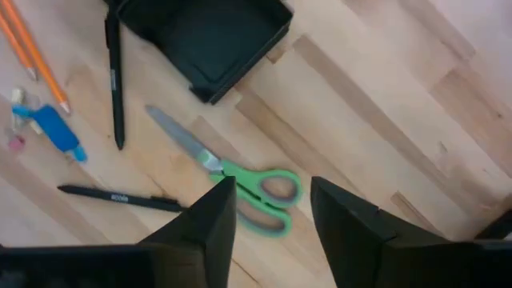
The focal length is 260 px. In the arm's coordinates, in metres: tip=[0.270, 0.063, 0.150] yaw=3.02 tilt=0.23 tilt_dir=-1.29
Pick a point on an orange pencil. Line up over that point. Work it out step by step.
Orange pencil: at (14, 18)
Spot straight below the gripper: (279, 139)
Offset right in the image ≈ -0.266 m
Offset up in the image ≈ 0.120 m
Image right, in the arm's axes = (cos(yaw), sin(yaw)) = (cos(3.02), sin(3.02)) = (-0.993, 0.121)
Image up, in the arm's axes = (-sin(yaw), cos(yaw)) = (-0.121, -0.993)
Move = offset right × image right + offset up × image up = -0.266 × (-0.993, 0.121) + 0.120 × (-0.121, -0.993) = (0.250, -0.151) m
Goal = tip + move = (0.270, 0.063) + (0.250, -0.151) = (0.520, -0.088) m
Length of the move = √(0.250² + (-0.151)²) = 0.292 m
Lined up already (within 0.02 m)? 0.292 ≥ 0.02, so no
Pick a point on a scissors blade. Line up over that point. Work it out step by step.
Scissors blade: at (198, 151)
Spot straight below the gripper: (279, 139)
Offset right in the image ≈ -0.085 m
Offset up in the image ≈ -0.014 m
Image right, in the arm's axes = (cos(yaw), sin(yaw)) = (cos(3.02), sin(3.02)) = (-0.993, 0.121)
Image up, in the arm's axes = (-sin(yaw), cos(yaw)) = (-0.121, -0.993)
Move = offset right × image right + offset up × image up = -0.085 × (-0.993, 0.121) + (-0.014) × (-0.121, -0.993) = (0.086, 0.004) m
Goal = tip + move = (0.270, 0.063) + (0.086, 0.004) = (0.356, 0.067) m
Length of the move = √(0.086² + 0.004²) = 0.086 m
Lined up already (within 0.02 m)? 0.086 ≥ 0.02, so no
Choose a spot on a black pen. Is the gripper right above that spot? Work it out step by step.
Black pen: at (161, 203)
Spot straight below the gripper: (279, 139)
Offset right in the image ≈ -0.126 m
Offset up in the image ≈ -0.071 m
Image right, in the arm's axes = (cos(yaw), sin(yaw)) = (cos(3.02), sin(3.02)) = (-0.993, 0.121)
Image up, in the arm's axes = (-sin(yaw), cos(yaw)) = (-0.121, -0.993)
Move = offset right × image right + offset up × image up = -0.126 × (-0.993, 0.121) + (-0.071) × (-0.121, -0.993) = (0.134, 0.055) m
Goal = tip + move = (0.270, 0.063) + (0.134, 0.055) = (0.404, 0.118) m
Length of the move = √(0.134² + 0.055²) = 0.145 m
Lined up (within 0.02 m)? 0.145 ≥ 0.02, so no
